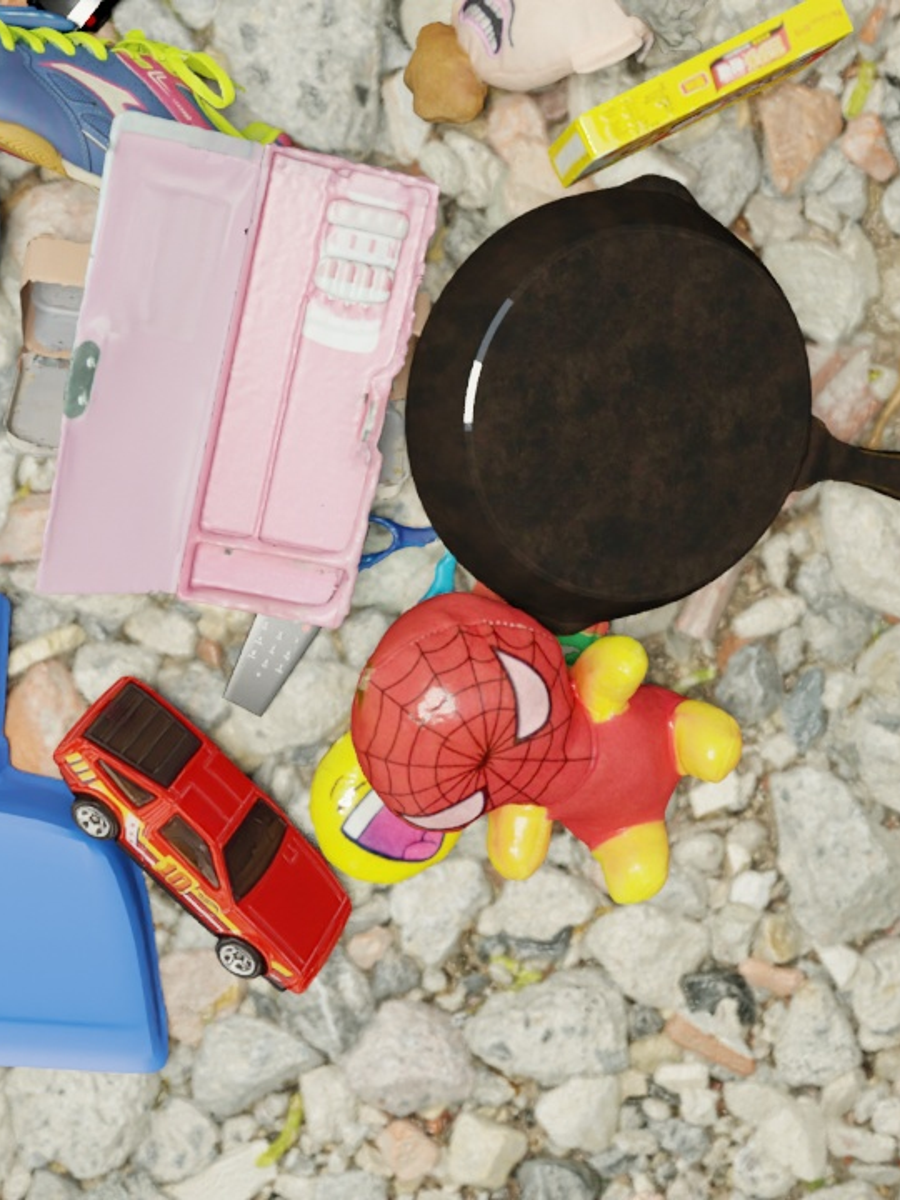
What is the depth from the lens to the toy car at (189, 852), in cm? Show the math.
Edges: (79, 718), (327, 958)
Actual size across the line of sight ≈ 18.7 cm
Size in pixels = √((327 - 79)² + (958 - 718)²) = 345 px
Focal length ≈ 1530 px
Distance = focal length · actual size / size in pixels = 1530 · 18.7 / 345 = 82.9 cm
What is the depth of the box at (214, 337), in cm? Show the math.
Edges: (282, 144), (191, 601)
Actual size across the line of sight ≈ 23.0 cm
Size in pixels = √((282 - 191)² + (601 - 144)²) = 466 px
Distance = focal length · actual size / size in pixels = 1530 · 23.0 / 466 = 75.5 cm
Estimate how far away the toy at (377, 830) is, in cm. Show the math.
Edges: (321, 758), (439, 861)
Actual size across the line of sight ≈ 8.8 cm
Size in pixels = √((439 - 321)² + (861 - 758)²) = 157 px
Distance = focal length · actual size / size in pixels = 1530 · 8.8 / 157 = 85.8 cm
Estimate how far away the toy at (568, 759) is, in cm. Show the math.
Edges: (381, 639), (724, 779)
Actual size across the line of sight ≈ 19.8 cm
Size in pixels = √((724 - 381)² + (779 - 639)²) = 370 px
Distance = focal length · actual size / size in pixels = 1530 · 19.8 / 370 = 81.9 cm
